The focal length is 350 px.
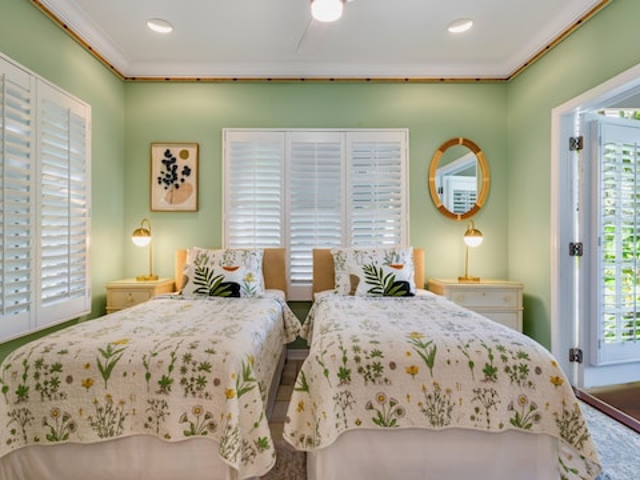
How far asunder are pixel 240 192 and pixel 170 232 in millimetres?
840

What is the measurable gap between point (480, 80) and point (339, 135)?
61.3 inches

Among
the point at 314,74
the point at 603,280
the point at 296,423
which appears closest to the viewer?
the point at 296,423

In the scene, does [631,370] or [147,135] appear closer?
[631,370]

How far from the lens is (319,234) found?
356 centimetres

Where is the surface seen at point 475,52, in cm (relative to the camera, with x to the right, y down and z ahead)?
(147, -178, 336)

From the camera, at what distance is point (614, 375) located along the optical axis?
2.92 m

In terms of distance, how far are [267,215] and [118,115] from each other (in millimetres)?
1787

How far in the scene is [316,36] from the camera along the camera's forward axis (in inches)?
120

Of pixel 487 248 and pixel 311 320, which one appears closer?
pixel 311 320

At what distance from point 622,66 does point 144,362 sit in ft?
10.9

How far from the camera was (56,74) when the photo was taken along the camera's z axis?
8.61 feet

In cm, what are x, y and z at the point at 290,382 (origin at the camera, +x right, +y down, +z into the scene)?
(-26, 122, 302)

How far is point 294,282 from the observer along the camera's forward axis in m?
3.54

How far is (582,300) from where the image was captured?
9.57 ft

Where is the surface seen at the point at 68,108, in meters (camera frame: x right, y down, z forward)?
(-1.96, -1.02, 2.70)

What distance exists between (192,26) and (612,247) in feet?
12.8

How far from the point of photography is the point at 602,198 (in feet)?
9.41

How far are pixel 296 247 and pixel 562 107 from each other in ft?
8.45

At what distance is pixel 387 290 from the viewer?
2896 millimetres

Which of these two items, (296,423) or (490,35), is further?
(490,35)

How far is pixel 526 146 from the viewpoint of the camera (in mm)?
3378

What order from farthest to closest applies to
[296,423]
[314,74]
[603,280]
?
1. [314,74]
2. [603,280]
3. [296,423]
